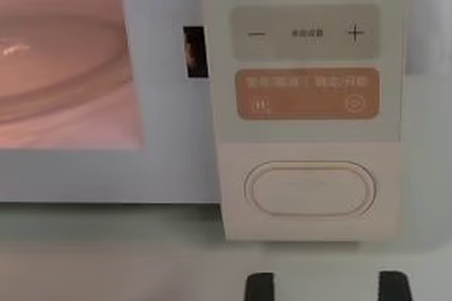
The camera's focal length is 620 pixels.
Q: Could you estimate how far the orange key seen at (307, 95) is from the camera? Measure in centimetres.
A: The orange key seen at (307, 95) sits about 25.2 centimetres away.
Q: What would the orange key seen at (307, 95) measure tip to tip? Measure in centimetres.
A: close to 5.7 centimetres
